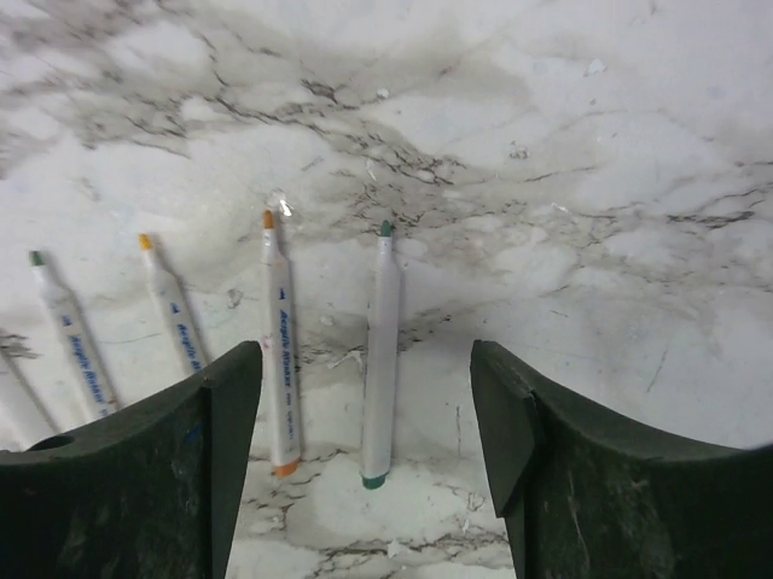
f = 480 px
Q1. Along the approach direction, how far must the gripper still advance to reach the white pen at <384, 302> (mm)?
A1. 41 mm

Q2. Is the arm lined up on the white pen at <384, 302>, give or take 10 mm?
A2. no

